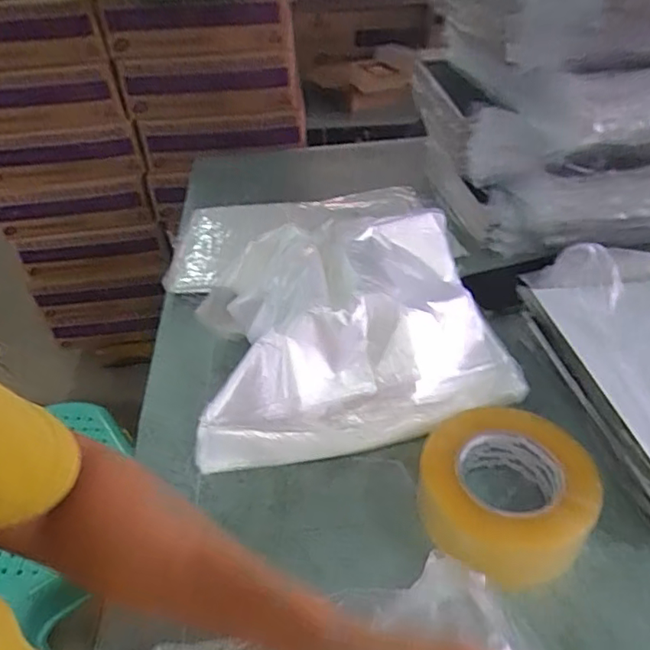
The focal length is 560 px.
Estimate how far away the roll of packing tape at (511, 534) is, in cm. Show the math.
Edge pixels: (418, 496), (604, 496)
Real size ≈ 14.7 cm
Size in pixels = 604 − 418 = 186 px
Depth = focal length × real size ÷ size in pixels = 560 × 14.7 ÷ 186 = 44.3 cm
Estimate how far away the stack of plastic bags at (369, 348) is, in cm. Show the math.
Edge pixels: (196, 448), (529, 387)
Real size ≈ 33.7 cm
Size in pixels = √((529 − 196)² + (448 − 387)²) = 339 px
Depth = focal length × real size ÷ size in pixels = 560 × 33.7 ÷ 339 = 55.7 cm
